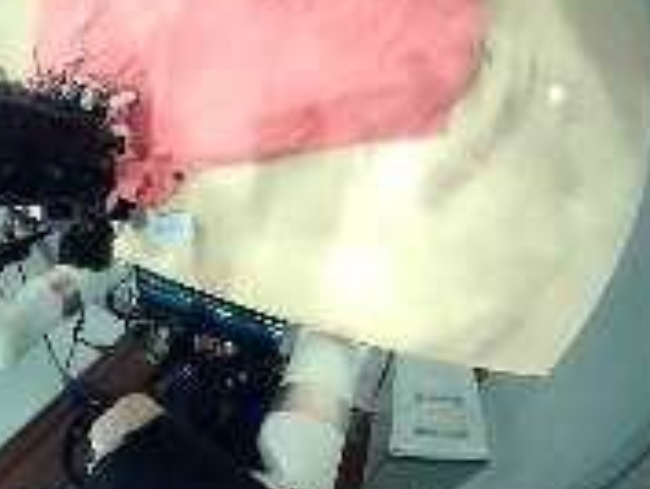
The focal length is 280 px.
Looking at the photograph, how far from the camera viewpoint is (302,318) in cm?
37.4

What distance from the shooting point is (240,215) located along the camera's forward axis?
319 mm

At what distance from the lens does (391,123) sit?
0.788 ft

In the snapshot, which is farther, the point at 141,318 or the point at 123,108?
the point at 141,318

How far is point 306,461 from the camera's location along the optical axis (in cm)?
23.4

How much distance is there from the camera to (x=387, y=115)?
238 mm

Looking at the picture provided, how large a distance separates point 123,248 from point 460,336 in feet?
1.719

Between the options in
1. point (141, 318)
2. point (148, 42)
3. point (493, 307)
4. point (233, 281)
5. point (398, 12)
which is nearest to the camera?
point (398, 12)

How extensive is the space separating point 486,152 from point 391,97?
0.351 ft

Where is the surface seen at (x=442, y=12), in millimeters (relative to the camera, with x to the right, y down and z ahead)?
(116, -192, 188)

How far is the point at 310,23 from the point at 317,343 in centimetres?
37.6

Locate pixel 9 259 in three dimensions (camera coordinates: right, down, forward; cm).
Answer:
(-58.9, 5.3, 30.7)

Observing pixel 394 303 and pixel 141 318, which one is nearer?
pixel 394 303

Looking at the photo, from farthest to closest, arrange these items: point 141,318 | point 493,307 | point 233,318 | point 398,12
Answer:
point 141,318
point 233,318
point 493,307
point 398,12

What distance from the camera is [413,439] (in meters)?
0.905

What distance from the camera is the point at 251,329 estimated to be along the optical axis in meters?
0.472

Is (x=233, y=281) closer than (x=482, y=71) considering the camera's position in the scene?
No

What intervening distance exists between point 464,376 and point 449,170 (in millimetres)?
1198

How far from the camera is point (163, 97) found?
0.822 feet

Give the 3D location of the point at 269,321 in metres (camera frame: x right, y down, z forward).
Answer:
(-0.088, 0.131, 0.456)

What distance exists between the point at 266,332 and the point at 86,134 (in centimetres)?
40.3

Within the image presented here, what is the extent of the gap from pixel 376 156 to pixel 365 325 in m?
0.211

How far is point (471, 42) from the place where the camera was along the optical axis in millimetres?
196
